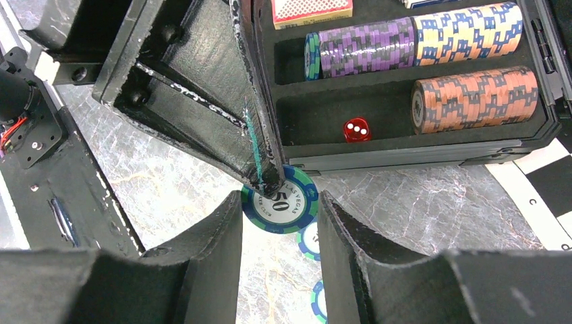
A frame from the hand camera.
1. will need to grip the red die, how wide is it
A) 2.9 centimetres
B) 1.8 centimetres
B
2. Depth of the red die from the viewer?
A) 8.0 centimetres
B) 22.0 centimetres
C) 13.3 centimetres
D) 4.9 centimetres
B
